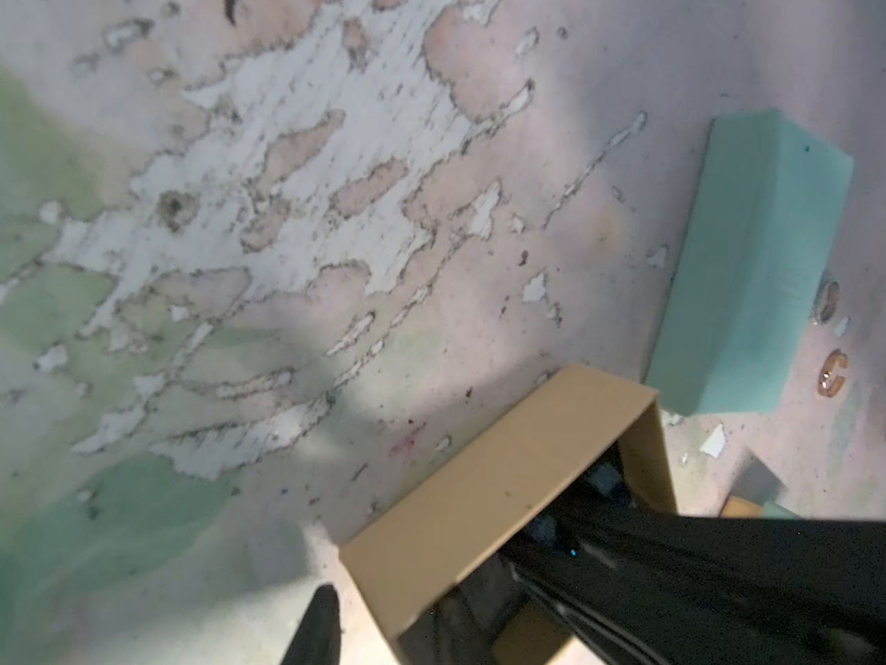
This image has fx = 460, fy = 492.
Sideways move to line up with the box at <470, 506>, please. Right: 18 millimeters.
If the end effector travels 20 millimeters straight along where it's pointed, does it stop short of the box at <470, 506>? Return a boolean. False
